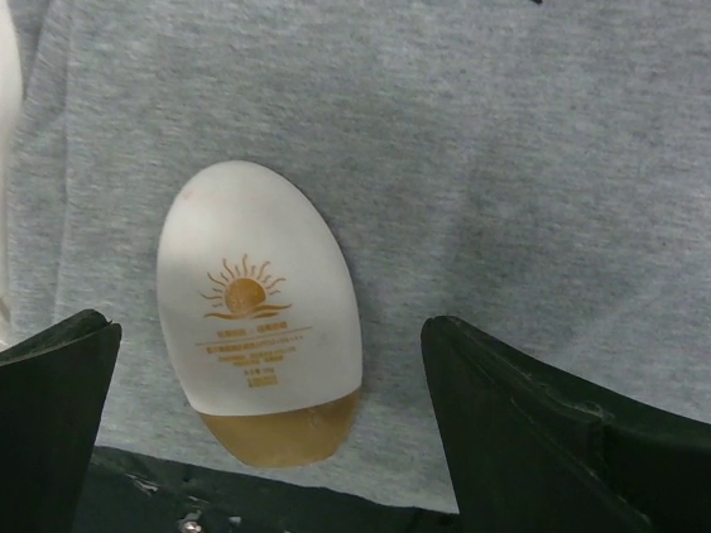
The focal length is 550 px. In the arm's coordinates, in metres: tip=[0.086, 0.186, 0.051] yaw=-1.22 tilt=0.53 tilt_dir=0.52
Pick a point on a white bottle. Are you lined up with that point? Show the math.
White bottle: pixel (253, 282)
Going straight down, the gripper lands at: (271, 301)
Gap right in the picture: about -0.006 m
Gap up in the picture: about 0.005 m
Picture right, in the arm's axes = (cos(yaw), sin(yaw)) = (cos(-1.22), sin(-1.22)) = (0.344, -0.939)
Picture up, in the arm's axes = (-sin(yaw), cos(yaw)) = (0.939, 0.344)
Move = gap right * picture right + gap up * picture up = -0.006 * (0.344, -0.939) + 0.005 * (0.939, 0.344) = (0.003, 0.007) m
New position = tip + move = (0.086, 0.186) + (0.003, 0.007) = (0.089, 0.193) m
Length of the move = sqrt(0.003^2 + 0.007^2) = 0.008 m
Lined up (within 0.02 m)? 0.008 < 0.02, so yes
